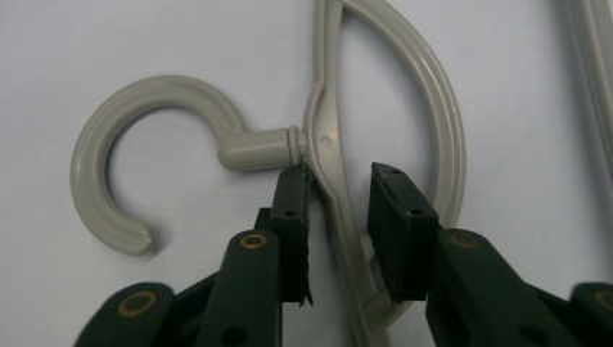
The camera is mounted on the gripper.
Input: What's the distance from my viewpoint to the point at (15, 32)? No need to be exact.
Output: Estimated at 12 centimeters.
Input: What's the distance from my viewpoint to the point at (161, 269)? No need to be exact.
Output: Estimated at 11 centimeters.
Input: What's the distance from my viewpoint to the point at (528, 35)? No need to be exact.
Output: Estimated at 11 centimeters.
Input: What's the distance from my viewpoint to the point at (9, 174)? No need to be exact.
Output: Estimated at 11 centimeters.
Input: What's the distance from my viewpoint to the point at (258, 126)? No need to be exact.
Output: Estimated at 11 centimeters.
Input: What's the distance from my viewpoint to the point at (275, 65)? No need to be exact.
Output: Estimated at 12 centimeters.
